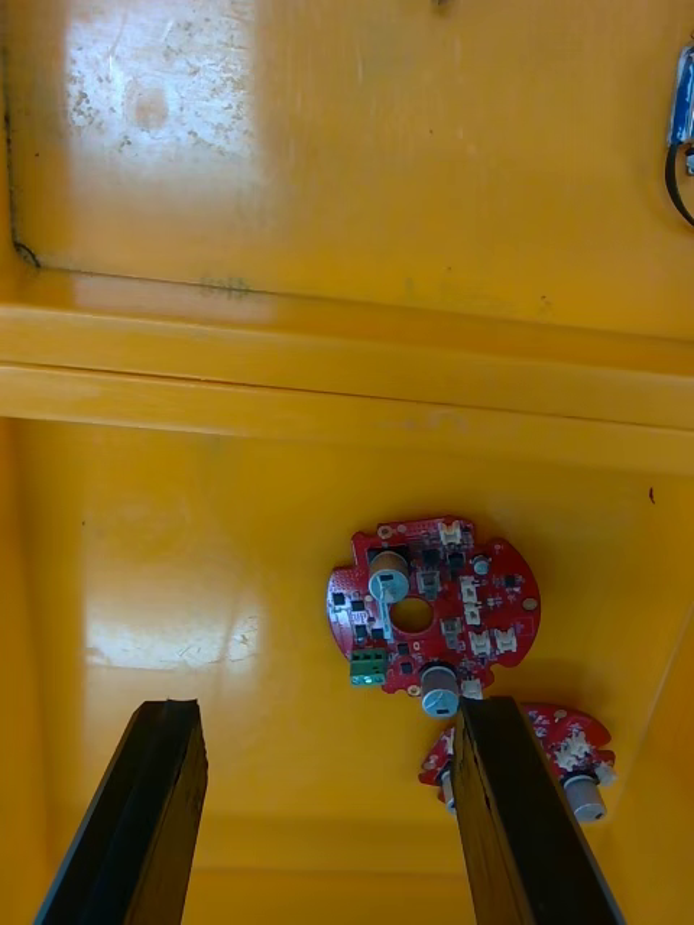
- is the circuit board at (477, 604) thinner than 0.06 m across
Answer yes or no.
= no
